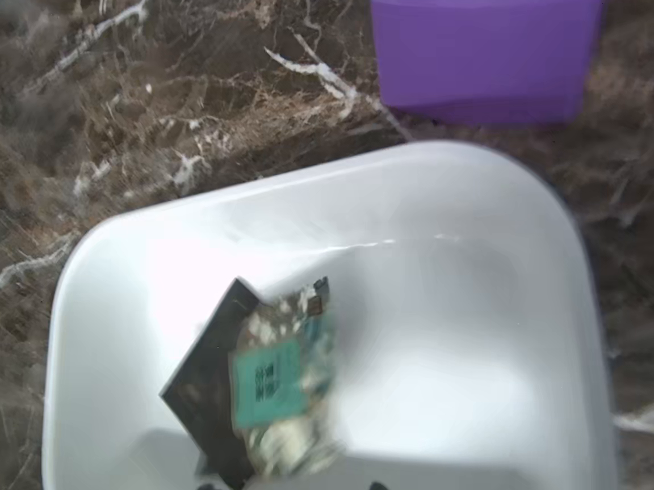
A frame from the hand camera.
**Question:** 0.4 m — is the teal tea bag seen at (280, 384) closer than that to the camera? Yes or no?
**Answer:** Yes.

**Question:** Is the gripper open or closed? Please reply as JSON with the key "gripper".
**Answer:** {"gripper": "open"}

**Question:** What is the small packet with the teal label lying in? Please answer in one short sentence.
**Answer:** The packet is lying in the white tub.

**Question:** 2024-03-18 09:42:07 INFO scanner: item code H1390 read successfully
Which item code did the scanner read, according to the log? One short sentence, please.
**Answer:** The scanner read item code H1390.

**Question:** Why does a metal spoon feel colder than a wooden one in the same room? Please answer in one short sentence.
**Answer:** Metal conducts heat away from your hand faster than wood does.

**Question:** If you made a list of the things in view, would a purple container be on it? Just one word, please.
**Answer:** Yes

